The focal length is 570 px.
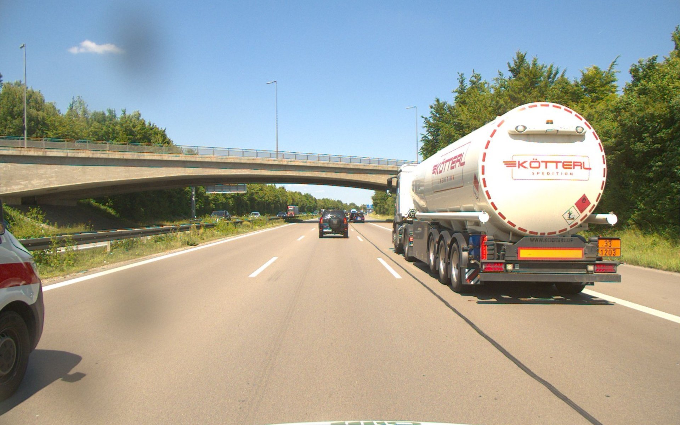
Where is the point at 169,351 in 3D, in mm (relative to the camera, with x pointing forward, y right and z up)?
(6290, -1939, -1494)

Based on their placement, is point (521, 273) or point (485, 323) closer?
point (485, 323)

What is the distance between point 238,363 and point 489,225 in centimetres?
538

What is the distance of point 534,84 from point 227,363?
45.1m

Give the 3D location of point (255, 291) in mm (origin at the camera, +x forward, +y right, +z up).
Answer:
(11109, -1752, -1530)

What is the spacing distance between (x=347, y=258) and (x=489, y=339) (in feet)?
40.8

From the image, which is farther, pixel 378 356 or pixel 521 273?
pixel 521 273

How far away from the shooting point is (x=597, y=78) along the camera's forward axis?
35.6m

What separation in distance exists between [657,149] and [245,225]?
1223 inches

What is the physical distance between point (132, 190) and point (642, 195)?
63.6 metres

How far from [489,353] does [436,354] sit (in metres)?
0.63

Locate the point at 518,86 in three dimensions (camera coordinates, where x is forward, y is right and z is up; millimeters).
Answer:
(45931, 13896, 9360)

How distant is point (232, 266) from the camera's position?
644 inches

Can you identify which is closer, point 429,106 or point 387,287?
point 387,287

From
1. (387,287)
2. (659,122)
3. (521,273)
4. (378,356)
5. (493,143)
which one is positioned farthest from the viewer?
(659,122)

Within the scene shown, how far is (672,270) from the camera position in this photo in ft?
54.7

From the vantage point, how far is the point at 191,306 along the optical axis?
30.8 ft

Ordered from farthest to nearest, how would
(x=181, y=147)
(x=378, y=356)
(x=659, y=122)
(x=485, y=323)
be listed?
(x=181, y=147) → (x=659, y=122) → (x=485, y=323) → (x=378, y=356)

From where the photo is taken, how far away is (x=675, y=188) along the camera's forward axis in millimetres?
23258

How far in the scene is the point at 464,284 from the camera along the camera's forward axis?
10.8 metres

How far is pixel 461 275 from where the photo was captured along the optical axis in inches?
436

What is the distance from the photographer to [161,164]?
6596 cm

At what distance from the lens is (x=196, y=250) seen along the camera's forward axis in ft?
74.8
